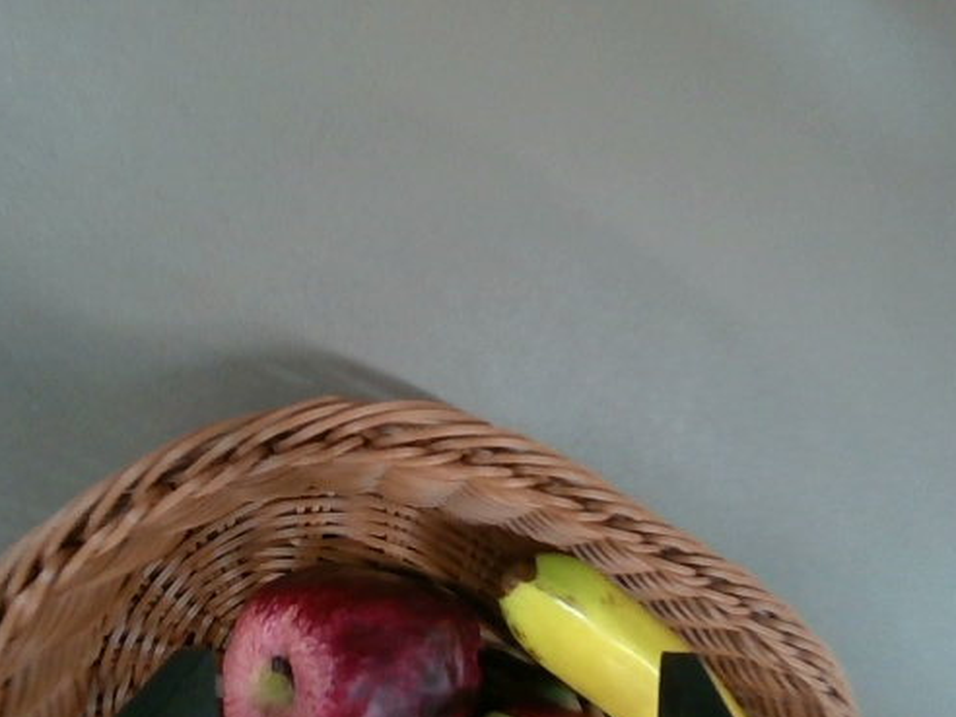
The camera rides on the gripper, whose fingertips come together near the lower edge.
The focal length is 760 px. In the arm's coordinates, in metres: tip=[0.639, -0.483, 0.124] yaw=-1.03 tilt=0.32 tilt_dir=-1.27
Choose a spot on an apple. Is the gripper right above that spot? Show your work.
Apple: at (350, 663)
Going straight down, the gripper lands at: (374, 567)
Gap right in the picture ≈ -0.013 m
Gap up in the picture ≈ -0.016 m
Picture right, in the arm's axes = (cos(yaw), sin(yaw)) = (cos(-1.03), sin(-1.03)) = (0.515, -0.857)
Picture up, in the arm's axes = (-sin(yaw), cos(yaw)) = (0.857, 0.515)
Move = gap right × picture right + gap up × picture up = -0.013 × (0.515, -0.857) + (-0.016) × (0.857, 0.515) = (-0.020, 0.003) m
Target = tip + move = (0.639, -0.483) + (-0.020, 0.003) = (0.619, -0.480) m
Distance to move = √((-0.020)² + 0.003²) = 0.02022 m
Lined up (within 0.02 m)? 0.02022 ≥ 0.02, so no
